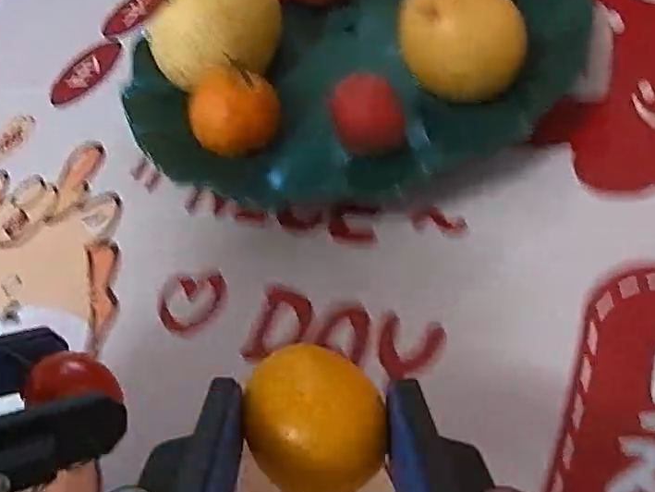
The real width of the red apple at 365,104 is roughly 1.1 inches.
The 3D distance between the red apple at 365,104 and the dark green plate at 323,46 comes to 3.3 inches.
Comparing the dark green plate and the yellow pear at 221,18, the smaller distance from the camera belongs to the yellow pear.
